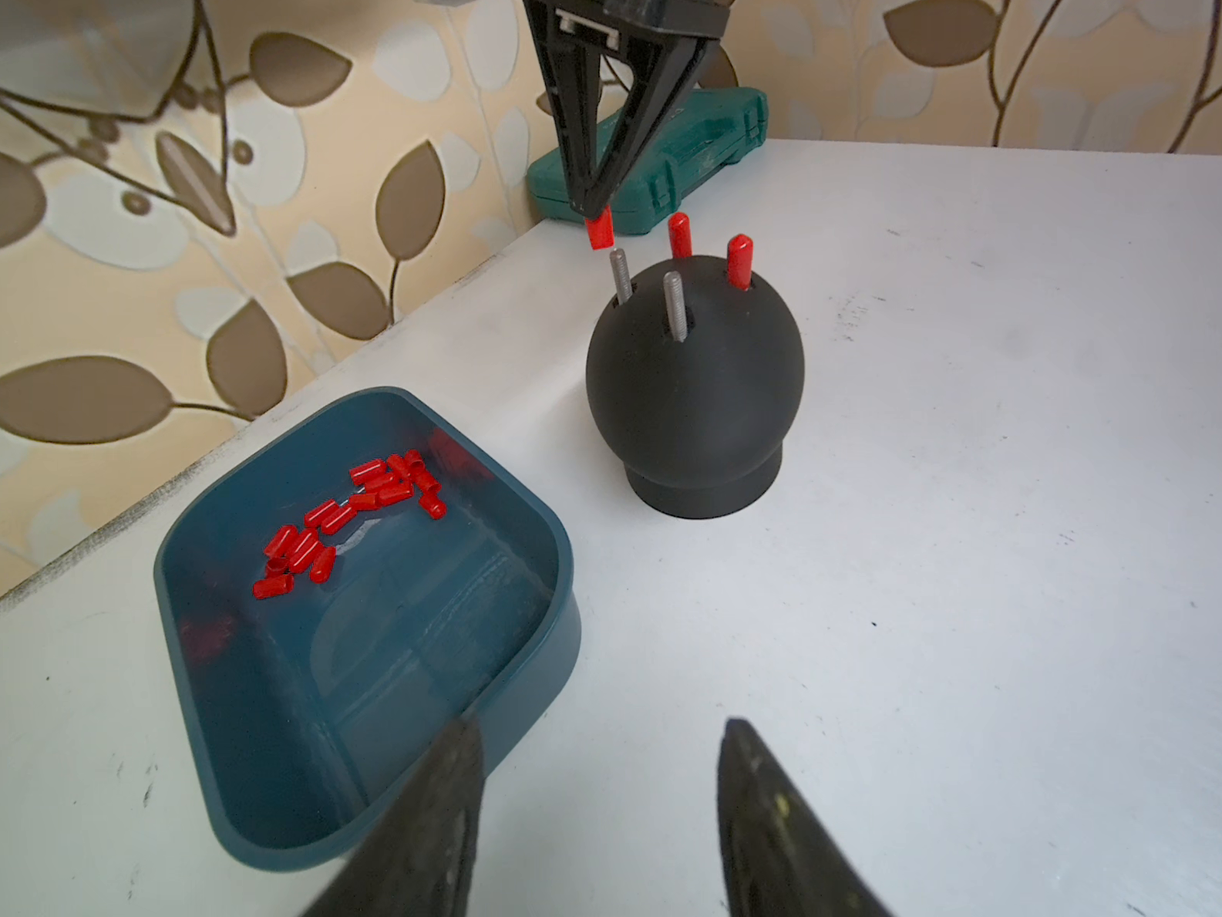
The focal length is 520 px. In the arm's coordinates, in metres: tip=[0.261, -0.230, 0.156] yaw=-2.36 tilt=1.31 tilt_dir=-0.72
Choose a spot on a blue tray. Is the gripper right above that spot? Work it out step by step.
Blue tray: at (325, 677)
Going straight down, the gripper lands at: (687, 899)
Gap right in the image ≈ -0.191 m
Gap up in the image ≈ 0.097 m
Image right, in the arm's axes = (cos(yaw), sin(yaw)) = (cos(-2.36), sin(-2.36)) = (-0.710, -0.704)
Image up, in the arm's axes = (-sin(yaw), cos(yaw)) = (0.704, -0.710)
Move = gap right * image right + gap up * image up = -0.191 * (-0.710, -0.704) + 0.097 * (0.704, -0.710) = (0.204, 0.066) m
New position = tip + move = (0.261, -0.230) + (0.204, 0.066) = (0.465, -0.164) m
Distance to move = sqrt(0.204^2 + 0.066^2) = 0.214 m
Lined up (within 0.02 m)? 0.214 >= 0.02, so no
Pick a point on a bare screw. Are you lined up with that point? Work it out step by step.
Bare screw: at (670, 278)
Going straight down, the gripper lands at: (687, 899)
Gap right in the image ≈ 0.029 m, ignoring height (the point only appears left of the landing spot because of the viewpoint)
Gap up in the image ≈ 0.175 m
Image right, in the arm's axes = (cos(yaw), sin(yaw)) = (cos(-2.36), sin(-2.36)) = (-0.710, -0.704)
Image up, in the arm's axes = (-sin(yaw), cos(yaw)) = (0.704, -0.710)
Move = gap right * image right + gap up * image up = 0.029 * (-0.710, -0.704) + 0.175 * (0.704, -0.710) = (0.103, -0.145) m
New position = tip + move = (0.261, -0.230) + (0.103, -0.145) = (0.364, -0.375) m
Distance to move = sqrt(0.103^2 + (-0.145)^2) = 0.178 m
Lined up (within 0.02 m)? 0.178 >= 0.02, so no
